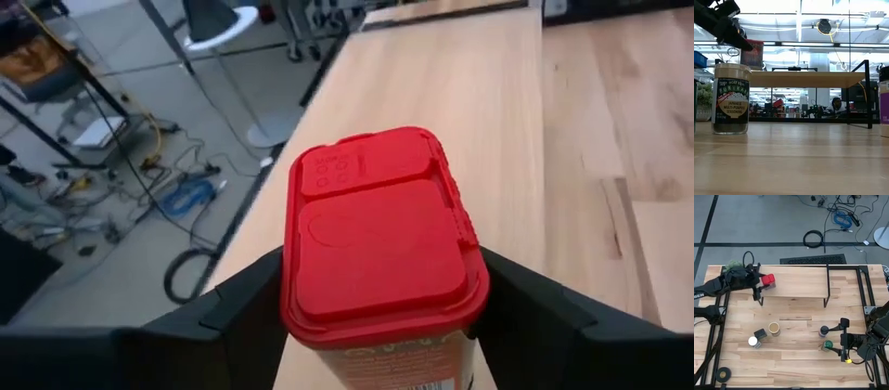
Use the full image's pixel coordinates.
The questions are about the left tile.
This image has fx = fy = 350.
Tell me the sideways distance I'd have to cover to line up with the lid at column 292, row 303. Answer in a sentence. To line the gripper up with the lid at column 292, row 303, it needs to move 2.4 centimetres to the left.
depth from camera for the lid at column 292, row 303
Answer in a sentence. In this image, the depth of the lid at column 292, row 303 is roughly 8.3 centimetres.
